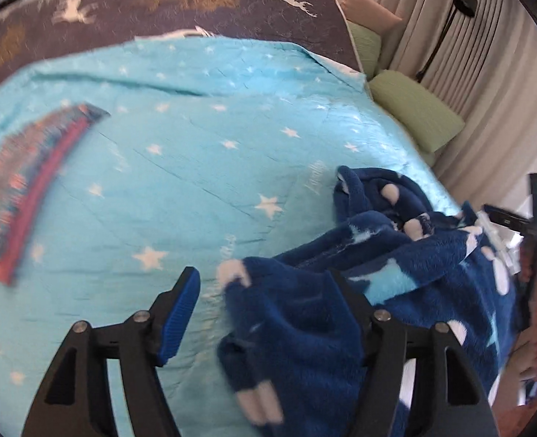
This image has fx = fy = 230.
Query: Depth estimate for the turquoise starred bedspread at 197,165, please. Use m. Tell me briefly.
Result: Estimated at 0.240 m.
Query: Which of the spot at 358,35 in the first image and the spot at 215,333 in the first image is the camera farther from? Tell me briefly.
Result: The spot at 358,35 in the first image, it's more distant.
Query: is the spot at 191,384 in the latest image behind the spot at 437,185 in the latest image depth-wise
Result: No
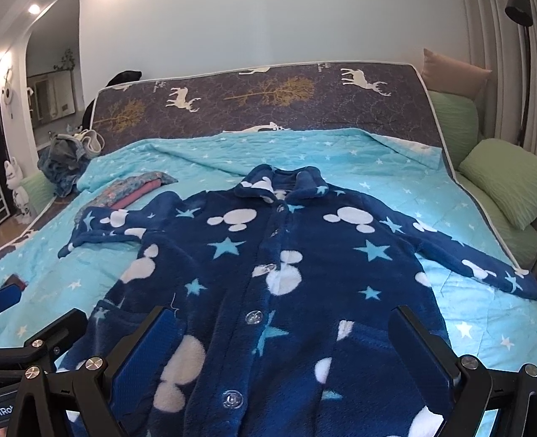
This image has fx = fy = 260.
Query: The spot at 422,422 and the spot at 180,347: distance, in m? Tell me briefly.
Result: 0.216 m or so.
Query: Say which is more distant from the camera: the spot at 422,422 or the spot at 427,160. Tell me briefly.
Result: It would be the spot at 427,160.
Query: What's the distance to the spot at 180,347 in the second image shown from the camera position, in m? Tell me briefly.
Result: Approximately 0.208 m.
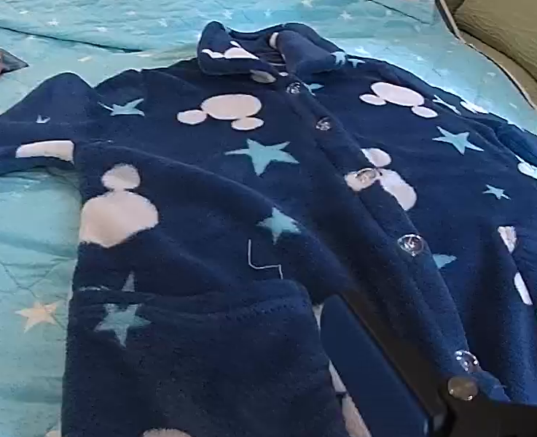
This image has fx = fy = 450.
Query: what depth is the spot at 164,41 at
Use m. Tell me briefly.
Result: That's 0.792 m.
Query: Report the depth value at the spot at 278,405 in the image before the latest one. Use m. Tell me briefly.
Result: The depth is 0.152 m.
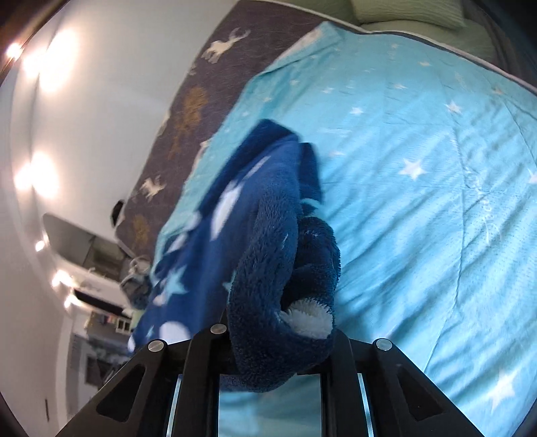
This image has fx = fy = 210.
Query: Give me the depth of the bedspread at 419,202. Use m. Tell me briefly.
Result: I'd estimate 0.126 m.
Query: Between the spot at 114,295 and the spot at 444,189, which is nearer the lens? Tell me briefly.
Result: The nearer one is the spot at 444,189.
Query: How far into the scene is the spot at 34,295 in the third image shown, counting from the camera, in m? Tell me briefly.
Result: About 0.242 m.
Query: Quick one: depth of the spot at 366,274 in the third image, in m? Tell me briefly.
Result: Close to 0.244 m.
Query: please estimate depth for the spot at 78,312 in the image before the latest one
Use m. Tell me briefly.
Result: That's 0.202 m.
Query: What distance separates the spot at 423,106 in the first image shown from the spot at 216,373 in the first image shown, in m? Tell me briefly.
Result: Roughly 1.202 m in a straight line.
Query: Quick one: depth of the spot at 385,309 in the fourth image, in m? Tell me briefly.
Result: Approximately 0.114 m.
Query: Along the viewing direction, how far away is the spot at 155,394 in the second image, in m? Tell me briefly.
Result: It's roughly 0.162 m from the lens.
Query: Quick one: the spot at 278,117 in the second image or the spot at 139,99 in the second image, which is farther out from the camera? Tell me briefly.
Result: That would be the spot at 139,99 in the second image.
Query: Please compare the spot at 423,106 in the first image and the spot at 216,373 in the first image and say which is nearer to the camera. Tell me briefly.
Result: It's the spot at 216,373 in the first image.
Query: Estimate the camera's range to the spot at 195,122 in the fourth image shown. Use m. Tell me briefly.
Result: Close to 0.831 m.
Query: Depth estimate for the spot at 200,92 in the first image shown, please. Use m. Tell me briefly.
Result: About 0.475 m from the camera.
